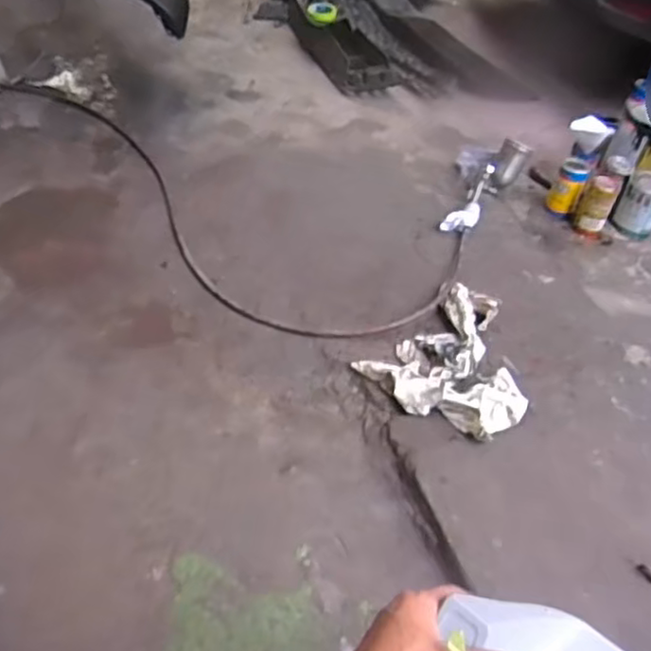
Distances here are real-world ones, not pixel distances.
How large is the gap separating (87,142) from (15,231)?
1.338ft

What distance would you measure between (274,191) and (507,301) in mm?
637

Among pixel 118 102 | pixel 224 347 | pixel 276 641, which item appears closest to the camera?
pixel 276 641

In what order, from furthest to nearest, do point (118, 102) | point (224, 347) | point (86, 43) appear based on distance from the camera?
point (86, 43) → point (118, 102) → point (224, 347)

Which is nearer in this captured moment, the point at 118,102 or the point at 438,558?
the point at 438,558

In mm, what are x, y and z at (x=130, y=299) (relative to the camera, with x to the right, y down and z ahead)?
(-404, -54, 1373)

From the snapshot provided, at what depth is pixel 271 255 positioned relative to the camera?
4.923 ft

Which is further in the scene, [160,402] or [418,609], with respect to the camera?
[160,402]

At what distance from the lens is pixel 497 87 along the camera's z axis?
2.108 metres

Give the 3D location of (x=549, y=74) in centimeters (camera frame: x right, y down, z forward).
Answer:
(67.3, -75.5, 199.9)

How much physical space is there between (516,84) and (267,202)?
989 millimetres

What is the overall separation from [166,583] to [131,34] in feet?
6.471

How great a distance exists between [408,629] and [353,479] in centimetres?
63.2

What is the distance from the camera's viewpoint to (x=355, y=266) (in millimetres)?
1491

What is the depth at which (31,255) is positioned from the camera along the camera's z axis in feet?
4.724

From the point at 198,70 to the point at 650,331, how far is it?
1.553 meters

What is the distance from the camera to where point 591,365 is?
1.272m

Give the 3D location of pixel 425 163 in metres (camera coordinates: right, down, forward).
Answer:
(0.271, -0.441, 1.807)

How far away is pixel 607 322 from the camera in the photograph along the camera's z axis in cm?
133.9

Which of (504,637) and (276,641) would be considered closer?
(504,637)

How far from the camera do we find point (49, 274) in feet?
4.620

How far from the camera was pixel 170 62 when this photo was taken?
2.140 m

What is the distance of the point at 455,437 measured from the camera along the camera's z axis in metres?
1.100
